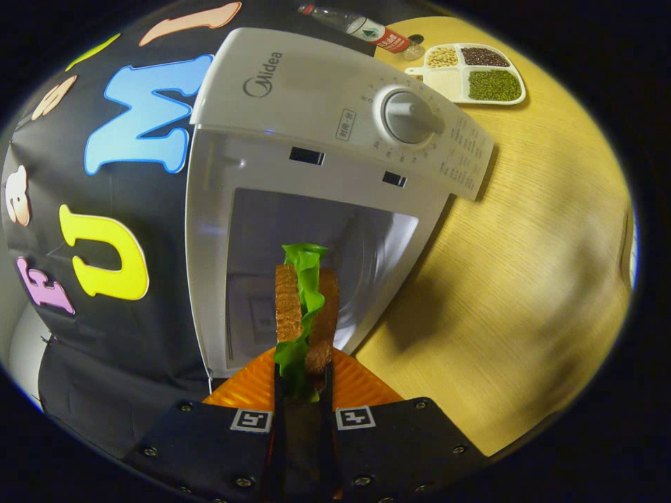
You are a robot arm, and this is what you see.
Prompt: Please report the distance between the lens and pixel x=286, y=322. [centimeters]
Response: 10.8 cm

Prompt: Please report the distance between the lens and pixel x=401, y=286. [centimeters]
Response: 29.7 cm

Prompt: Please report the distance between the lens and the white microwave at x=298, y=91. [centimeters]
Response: 7.2 cm

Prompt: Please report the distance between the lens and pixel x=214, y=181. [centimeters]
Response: 10.2 cm

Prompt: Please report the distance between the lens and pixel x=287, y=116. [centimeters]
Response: 8.1 cm

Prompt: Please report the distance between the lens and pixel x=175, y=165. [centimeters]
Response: 33.8 cm

